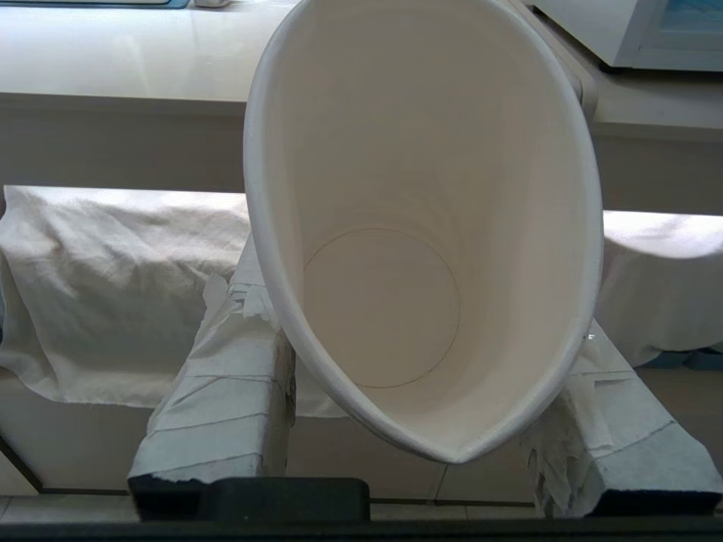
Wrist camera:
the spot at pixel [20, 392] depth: 78.8 cm
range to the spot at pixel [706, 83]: 53.8 cm
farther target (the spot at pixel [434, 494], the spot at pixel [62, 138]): the spot at pixel [434, 494]
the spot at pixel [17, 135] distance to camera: 47.4 cm
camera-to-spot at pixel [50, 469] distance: 96.9 cm
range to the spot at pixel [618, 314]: 78.0 cm
